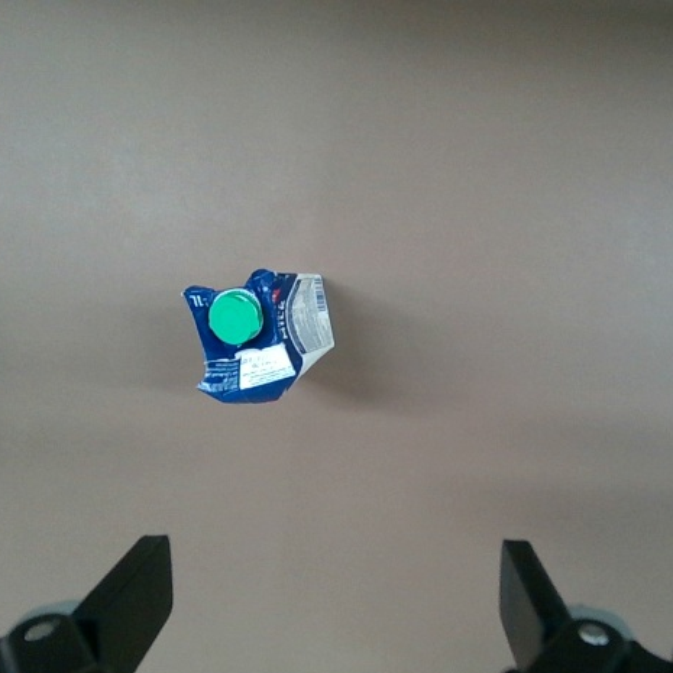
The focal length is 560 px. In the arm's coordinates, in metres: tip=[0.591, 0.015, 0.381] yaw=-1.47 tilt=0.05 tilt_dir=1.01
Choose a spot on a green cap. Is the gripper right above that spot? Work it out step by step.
Green cap: pixel (235, 314)
Going straight down, the gripper lands at: (379, 377)
Error right in the picture ~ -0.082 m
Error up in the picture ~ 0.067 m
Picture right, in the arm's axes = (cos(yaw), sin(yaw)) = (cos(-1.47), sin(-1.47)) = (0.101, -0.995)
Picture up, in the arm's axes = (-sin(yaw), cos(yaw)) = (0.995, 0.101)
Move = error right * picture right + error up * picture up = -0.082 * (0.101, -0.995) + 0.067 * (0.995, 0.101) = (0.058, 0.088) m
New position = tip + move = (0.591, 0.015) + (0.058, 0.088) = (0.649, 0.103) m
Length of the move = sqrt(0.058**2 + 0.088**2) = 0.105 m
Lined up (within 0.02 m)? 0.105 >= 0.02, so no
